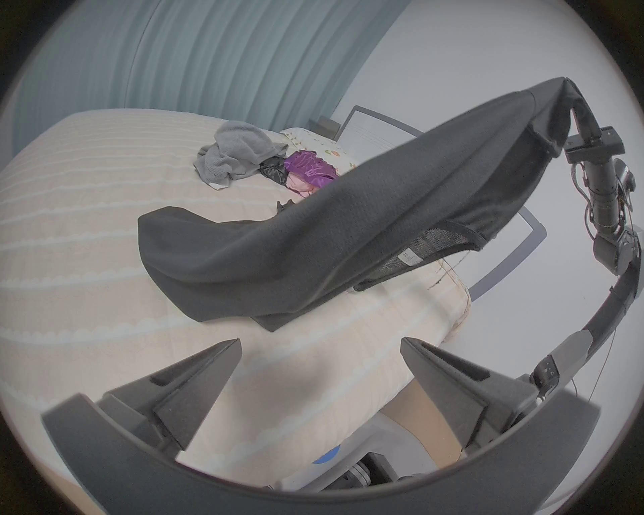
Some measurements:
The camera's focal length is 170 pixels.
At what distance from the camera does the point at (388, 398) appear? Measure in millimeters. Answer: approx. 210 mm
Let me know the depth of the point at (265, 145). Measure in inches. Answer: approx. 16.7 in
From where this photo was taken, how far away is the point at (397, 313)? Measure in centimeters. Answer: approx. 33.5 cm
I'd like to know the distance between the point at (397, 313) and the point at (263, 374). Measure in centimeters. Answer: approx. 28.2 cm
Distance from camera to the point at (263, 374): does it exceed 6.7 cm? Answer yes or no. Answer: yes
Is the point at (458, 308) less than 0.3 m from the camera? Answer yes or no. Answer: no
